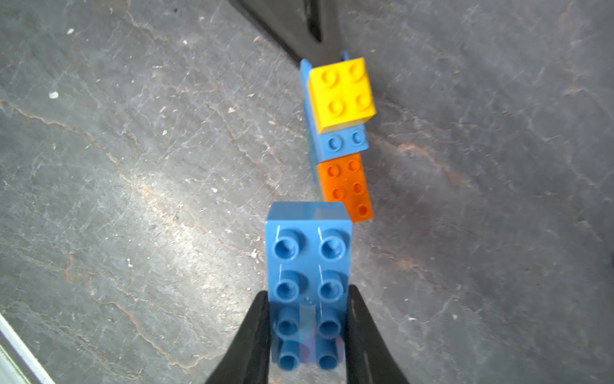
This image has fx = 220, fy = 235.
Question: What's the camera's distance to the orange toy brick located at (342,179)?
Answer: 161 millimetres.

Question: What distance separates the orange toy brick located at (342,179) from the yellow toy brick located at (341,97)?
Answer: 57 millimetres.

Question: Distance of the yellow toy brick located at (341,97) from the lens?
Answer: 124 millimetres.

